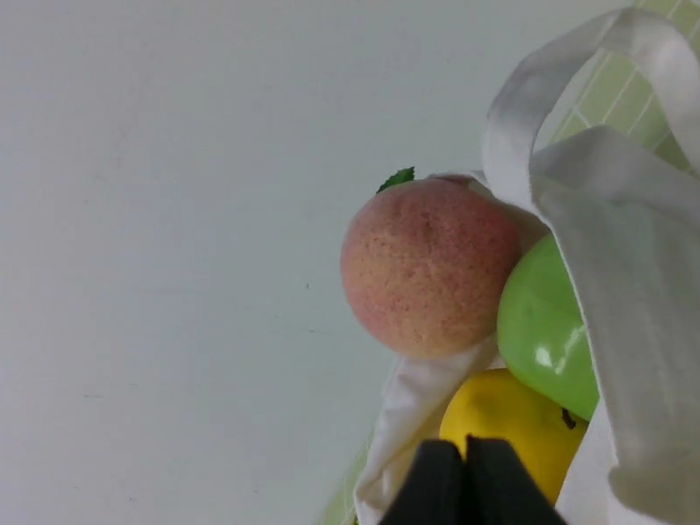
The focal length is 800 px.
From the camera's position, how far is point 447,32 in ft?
1.781

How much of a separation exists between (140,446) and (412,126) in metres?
0.375

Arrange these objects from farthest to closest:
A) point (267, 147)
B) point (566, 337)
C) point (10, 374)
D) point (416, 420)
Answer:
point (10, 374) > point (267, 147) > point (416, 420) > point (566, 337)

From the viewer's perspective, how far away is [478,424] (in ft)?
1.036

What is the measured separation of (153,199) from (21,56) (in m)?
0.123

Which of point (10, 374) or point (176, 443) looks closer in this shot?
point (10, 374)

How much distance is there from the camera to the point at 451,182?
341 millimetres

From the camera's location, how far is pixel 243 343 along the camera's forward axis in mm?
670

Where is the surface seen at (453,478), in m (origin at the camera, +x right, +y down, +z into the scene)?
(0.013, 0.027, 0.099)

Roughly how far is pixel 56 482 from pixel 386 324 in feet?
1.701

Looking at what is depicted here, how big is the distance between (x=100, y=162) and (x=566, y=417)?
39.8 centimetres

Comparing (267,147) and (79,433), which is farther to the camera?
(79,433)

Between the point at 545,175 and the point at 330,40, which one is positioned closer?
the point at 545,175

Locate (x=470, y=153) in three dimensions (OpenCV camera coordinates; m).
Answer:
(0.089, -0.081, 0.589)

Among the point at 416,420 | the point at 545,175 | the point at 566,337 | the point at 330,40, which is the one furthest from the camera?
the point at 330,40

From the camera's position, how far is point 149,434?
2.350 feet

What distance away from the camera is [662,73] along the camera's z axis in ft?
1.056

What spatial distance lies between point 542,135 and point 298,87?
18.0cm

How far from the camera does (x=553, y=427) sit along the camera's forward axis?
310mm

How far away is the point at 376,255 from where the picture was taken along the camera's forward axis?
329 mm

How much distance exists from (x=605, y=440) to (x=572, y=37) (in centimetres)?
15.7

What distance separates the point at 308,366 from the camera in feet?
2.248

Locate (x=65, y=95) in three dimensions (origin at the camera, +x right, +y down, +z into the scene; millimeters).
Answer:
(-185, -109, 558)
